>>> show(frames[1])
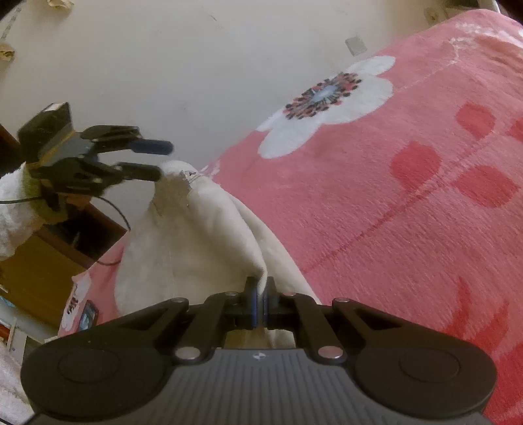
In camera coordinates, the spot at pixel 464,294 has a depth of 10.1 cm.
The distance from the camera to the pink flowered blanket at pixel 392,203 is 16.2 cm.
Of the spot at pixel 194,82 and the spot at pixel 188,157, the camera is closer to the spot at pixel 194,82.
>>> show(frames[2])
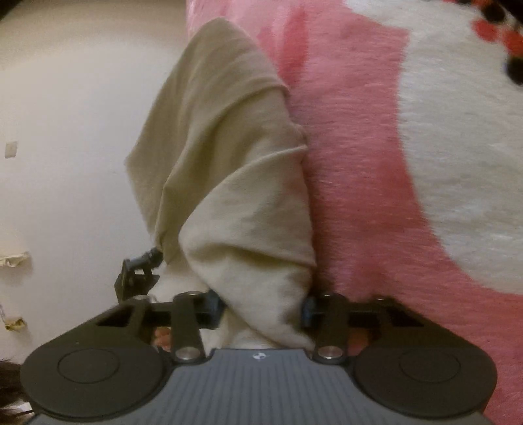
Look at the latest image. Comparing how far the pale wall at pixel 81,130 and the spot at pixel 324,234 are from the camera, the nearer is the spot at pixel 324,234.
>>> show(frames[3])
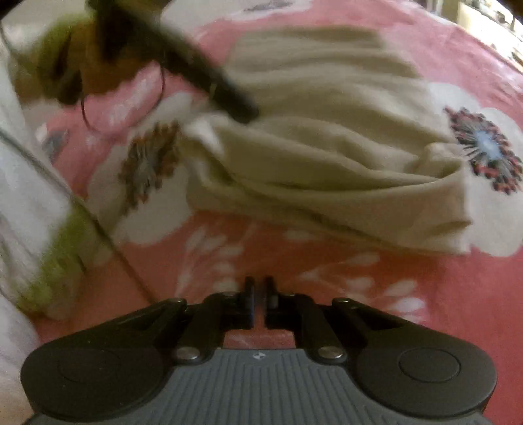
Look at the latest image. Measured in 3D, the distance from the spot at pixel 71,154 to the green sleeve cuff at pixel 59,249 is 21.2 cm.
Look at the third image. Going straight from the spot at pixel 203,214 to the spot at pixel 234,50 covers 17.2 cm.
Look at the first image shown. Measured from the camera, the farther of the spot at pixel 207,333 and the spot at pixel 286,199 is the spot at pixel 286,199.
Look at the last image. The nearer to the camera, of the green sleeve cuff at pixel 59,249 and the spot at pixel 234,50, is the green sleeve cuff at pixel 59,249.
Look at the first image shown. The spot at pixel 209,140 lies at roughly 106.8 cm from the camera.
